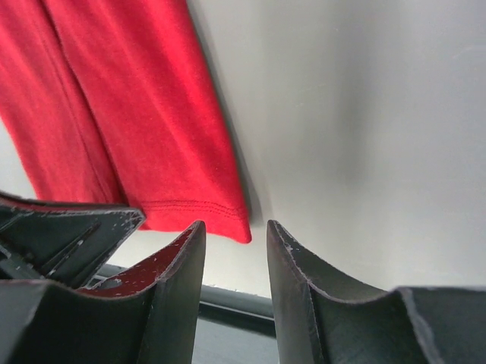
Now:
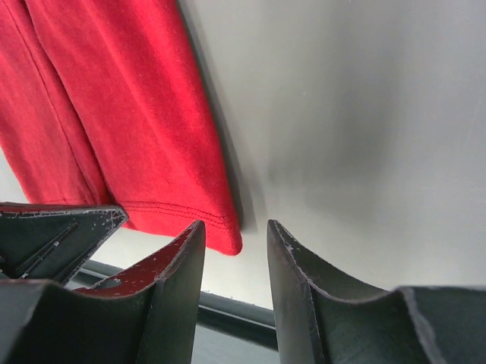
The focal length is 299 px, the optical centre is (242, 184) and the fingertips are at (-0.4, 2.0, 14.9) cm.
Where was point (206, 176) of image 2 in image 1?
[221, 173]
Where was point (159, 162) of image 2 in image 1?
[175, 163]
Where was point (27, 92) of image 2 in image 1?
[48, 104]
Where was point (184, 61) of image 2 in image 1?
[201, 76]
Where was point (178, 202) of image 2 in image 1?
[195, 198]
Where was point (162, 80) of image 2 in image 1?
[180, 92]
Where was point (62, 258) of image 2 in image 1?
[85, 256]
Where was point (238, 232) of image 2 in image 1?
[249, 224]
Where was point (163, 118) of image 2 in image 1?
[181, 125]
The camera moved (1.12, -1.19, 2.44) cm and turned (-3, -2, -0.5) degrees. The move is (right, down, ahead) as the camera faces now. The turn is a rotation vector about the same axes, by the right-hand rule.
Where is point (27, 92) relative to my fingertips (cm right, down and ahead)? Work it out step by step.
Same point in image 1: (48, 104)
Lens distortion: small
Without the rotation = (48, 104) rotated by (3, 2, 0.5) degrees = (60, 87)
Parallax in x = 60 − 27 = 33 px
Pixels from centre = 60 − 242 = -182 px
Depth = (focal length × move right − pixels from centre × move ahead) ÷ parallax = (299 × 1.12 − (-182) × 2.44) ÷ 33 = (334.88 − (-444.08)) ÷ 33 = 778.96 ÷ 33 = 23.6 cm
Right of the camera ≈ -17.3 cm
Down from the camera ≈ -7.4 cm
From the fingertips = (right, down, depth) − fingertips = (-17.3, -7.4, 23.6) − (-0.4, 2.0, 14.9) = (-16.9, -9.4, 8.7) cm
Would closing now pinch that exact spot? no
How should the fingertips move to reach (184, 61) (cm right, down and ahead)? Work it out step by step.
Same point in image 1: (201, 76)
Lens distortion: small
Without the rotation = (201, 76) rotated by (3, 2, 0.5) degrees = (212, 58)
Parallax in x = 212 − 184 = 28 px
Pixels from centre = 212 − 242 = -30 px
Depth = (focal length × move right − pixels from centre × move ahead) ÷ parallax = (299 × 1.12 − (-30) × 2.44) ÷ 28 = (334.88 − (-73.2)) ÷ 28 = 408.08 ÷ 28 = 14.6 cm
Right of the camera = (x − centre x) × depth ÷ focal length = (184 − 242) × 14.6 ÷ 299 = -2.8 cm
Down from the camera = (y − centre y) × depth ÷ focal length = (61 − 184) × 14.6 ÷ 299 = -6.0 cm
From the fingertips = (right, down, depth) − fingertips = (-2.8, -6.0, 14.6) − (-0.4, 2.0, 14.9) = (-2.4, -8.0, -0.3) cm
Would closing now pinch that exact spot? no
